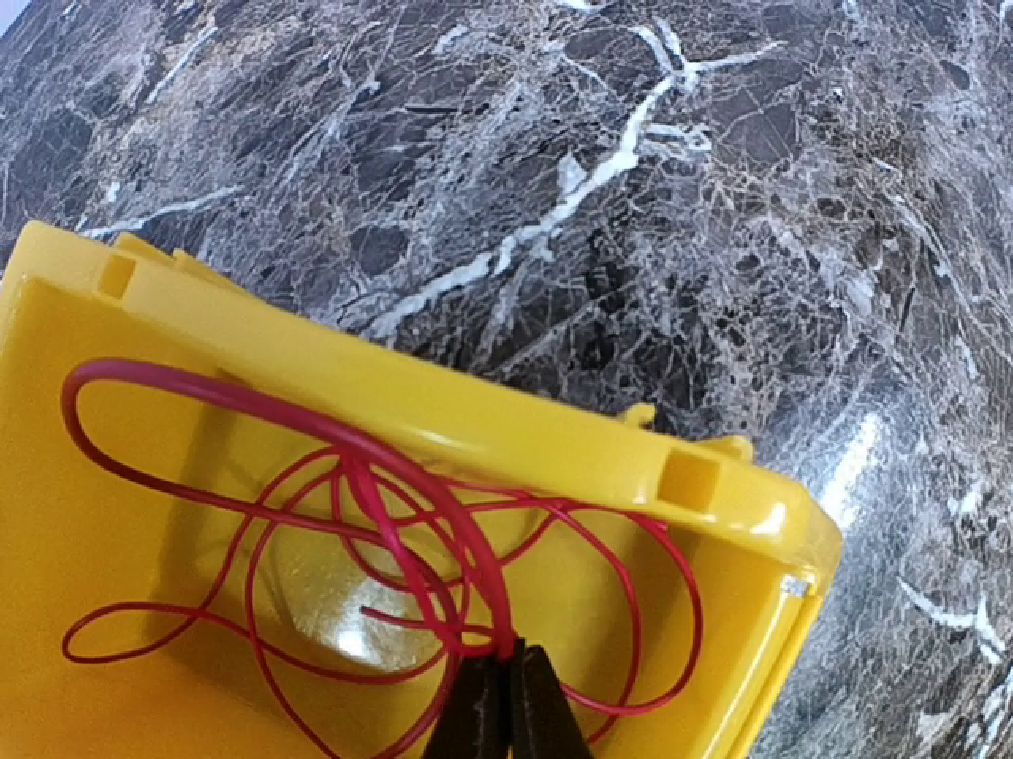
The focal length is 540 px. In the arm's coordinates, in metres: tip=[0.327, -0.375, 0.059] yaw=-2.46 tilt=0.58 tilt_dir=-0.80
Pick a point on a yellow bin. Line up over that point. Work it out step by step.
Yellow bin: pixel (89, 541)
Where the gripper would land: (514, 615)
Error right in the image ≈ -0.102 m
Error up in the image ≈ 0.017 m
Image right, in the arm's axes = (cos(yaw), sin(yaw)) = (cos(-2.46), sin(-2.46)) = (-0.777, -0.630)
Image up, in the arm's axes = (-sin(yaw), cos(yaw)) = (0.630, -0.777)
Move = error right × image right + error up × image up = -0.102 × (-0.777, -0.630) + 0.017 × (0.630, -0.777) = (0.090, 0.051) m
Goal = tip + move = (0.327, -0.375) + (0.090, 0.051) = (0.417, -0.324) m
Length of the move = √(0.090² + 0.051²) = 0.103 m
Lined up before moving (within 0.02 m)? 0.103 ≥ 0.02, so no
